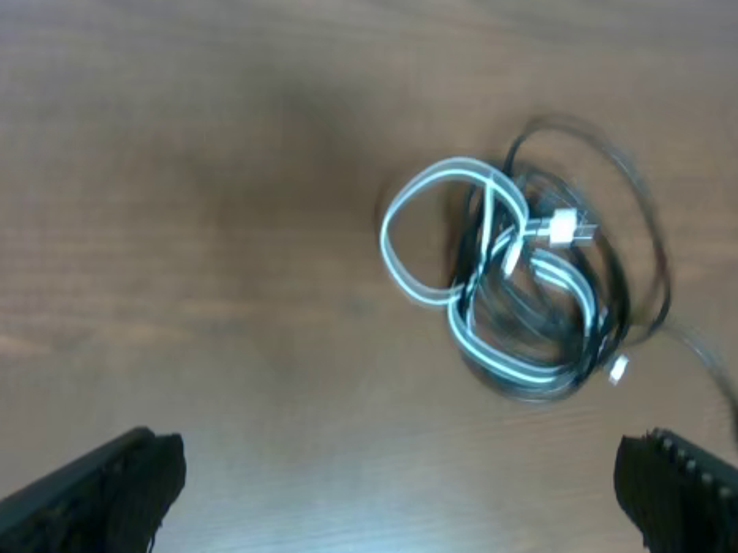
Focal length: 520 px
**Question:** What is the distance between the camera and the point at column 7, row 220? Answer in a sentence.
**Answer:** The depth at the point at column 7, row 220 is 30.6 cm.

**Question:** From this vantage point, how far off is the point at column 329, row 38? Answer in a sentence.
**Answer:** The point at column 329, row 38 has a depth from the camera of 36.7 cm.

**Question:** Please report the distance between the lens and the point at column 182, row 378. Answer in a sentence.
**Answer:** From the look of it, the point at column 182, row 378 is 29.8 cm from the camera.

